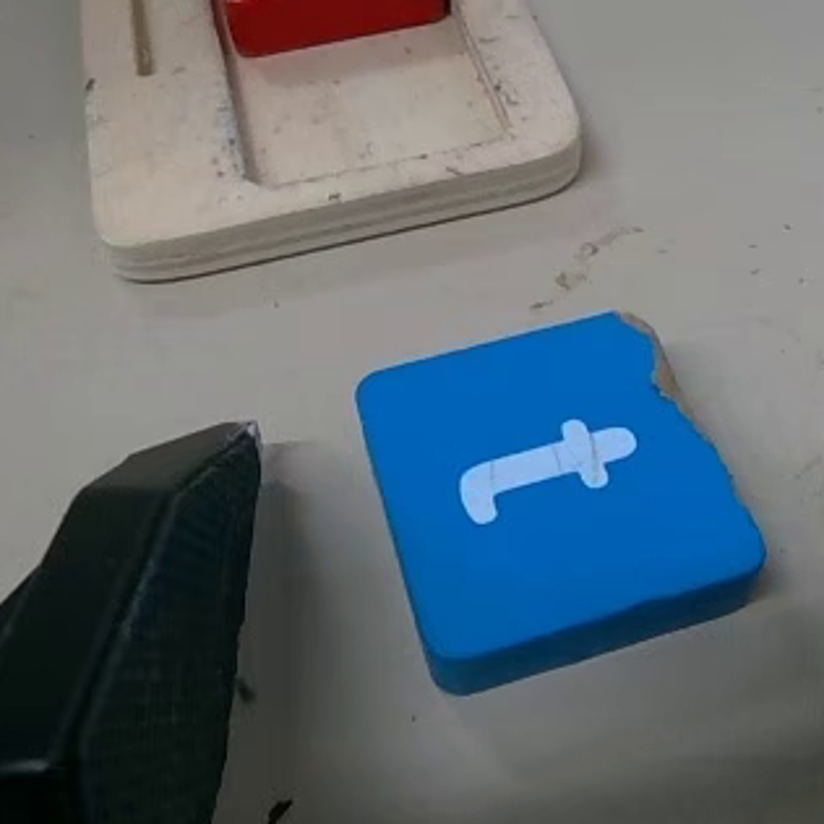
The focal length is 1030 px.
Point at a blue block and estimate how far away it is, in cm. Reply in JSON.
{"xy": [574, 525], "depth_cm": 9.0}
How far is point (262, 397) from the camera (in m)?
0.109
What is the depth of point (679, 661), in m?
0.092
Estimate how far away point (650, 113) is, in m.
0.132
